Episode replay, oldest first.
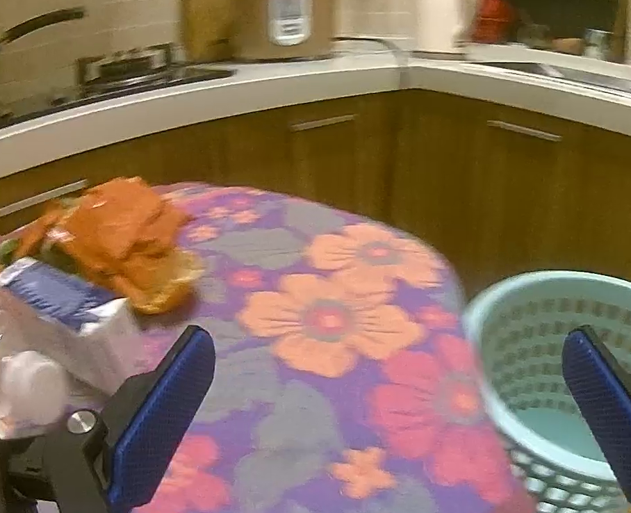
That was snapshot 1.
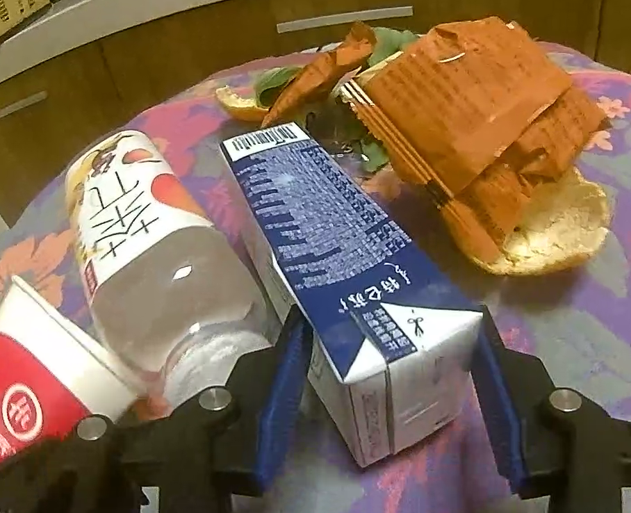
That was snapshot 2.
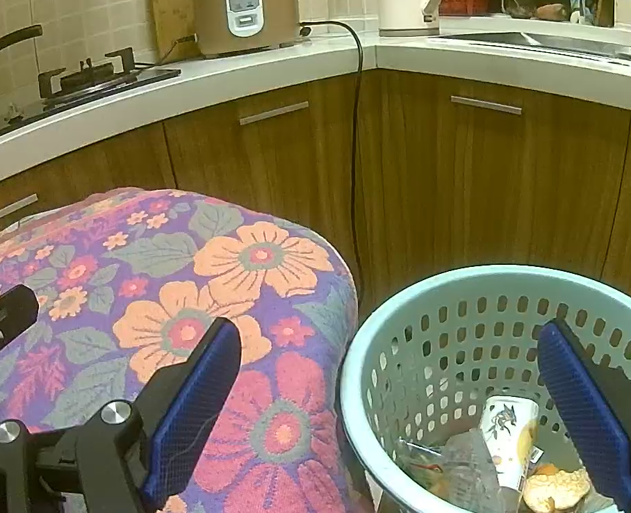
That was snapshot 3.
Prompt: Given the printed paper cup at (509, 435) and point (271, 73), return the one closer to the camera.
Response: The printed paper cup at (509, 435)

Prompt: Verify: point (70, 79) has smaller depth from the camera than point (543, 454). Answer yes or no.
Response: No

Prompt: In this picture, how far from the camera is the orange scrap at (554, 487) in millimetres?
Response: 342mm

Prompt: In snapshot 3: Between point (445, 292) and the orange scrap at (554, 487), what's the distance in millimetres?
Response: 243mm

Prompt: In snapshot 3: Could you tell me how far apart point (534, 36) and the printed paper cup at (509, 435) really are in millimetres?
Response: 988mm

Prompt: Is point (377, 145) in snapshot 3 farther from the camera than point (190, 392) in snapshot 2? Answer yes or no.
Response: Yes

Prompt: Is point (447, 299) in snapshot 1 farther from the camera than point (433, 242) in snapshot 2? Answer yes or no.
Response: Yes

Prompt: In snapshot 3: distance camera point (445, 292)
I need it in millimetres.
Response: 377mm

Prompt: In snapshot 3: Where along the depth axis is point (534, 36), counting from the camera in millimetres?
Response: 892mm

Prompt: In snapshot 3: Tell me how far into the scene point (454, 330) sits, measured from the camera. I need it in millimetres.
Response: 397mm

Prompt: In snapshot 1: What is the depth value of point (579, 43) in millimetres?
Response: 983mm

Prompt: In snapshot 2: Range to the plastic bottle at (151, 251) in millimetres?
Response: 147mm

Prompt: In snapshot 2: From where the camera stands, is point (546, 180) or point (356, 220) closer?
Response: Point (356, 220)

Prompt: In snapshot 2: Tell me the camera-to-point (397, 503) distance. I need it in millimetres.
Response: 126mm

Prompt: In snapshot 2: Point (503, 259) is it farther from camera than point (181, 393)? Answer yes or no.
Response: Yes

